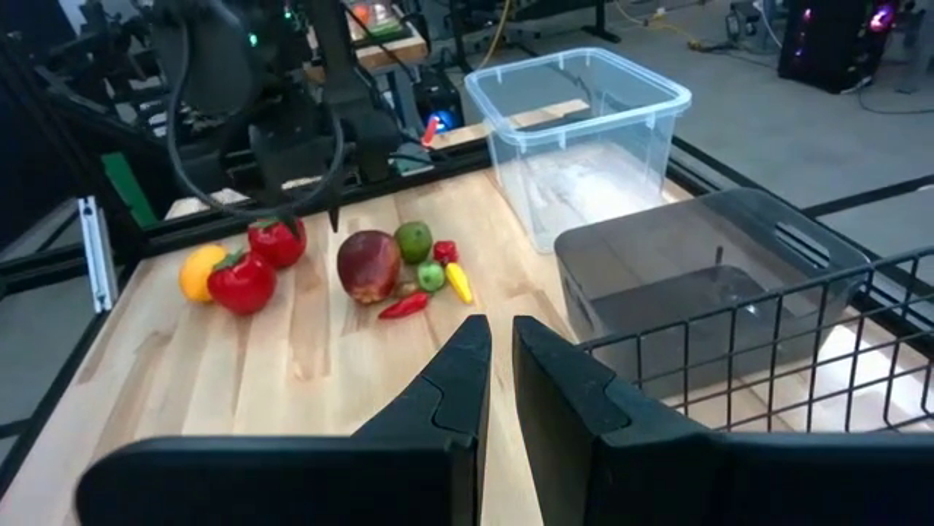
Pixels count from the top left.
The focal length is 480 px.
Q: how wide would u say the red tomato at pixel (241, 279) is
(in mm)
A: 64
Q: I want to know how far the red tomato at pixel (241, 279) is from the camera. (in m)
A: 0.503
